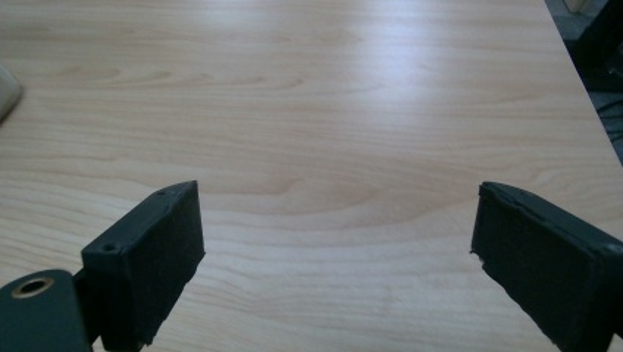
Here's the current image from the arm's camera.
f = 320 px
Prompt: Range to the spot at pixel x=46, y=154?
1) 6.5 in
2) 9.2 in
Response: 2)

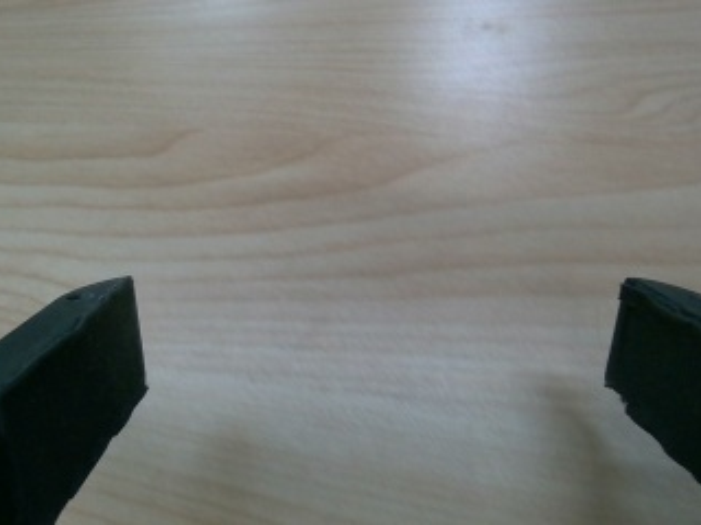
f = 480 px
Prompt: Range to the spot at pixel x=474, y=117?
1) 11.7 in
2) 21.9 in
3) 6.2 in
Response: 3)

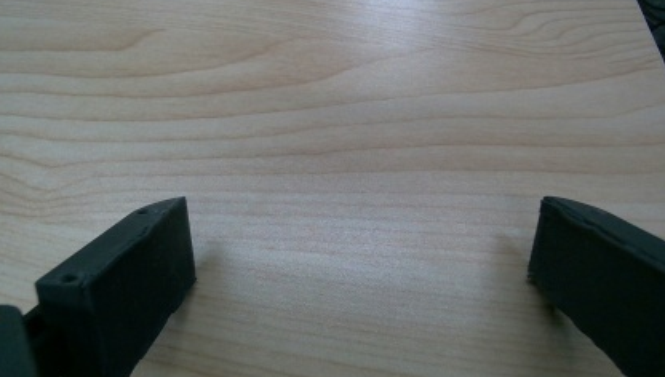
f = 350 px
Prompt: Range to the spot at pixel x=606, y=179?
1) 2.0 in
2) 4.3 in
3) 2.9 in
4) 6.3 in
Response: 2)

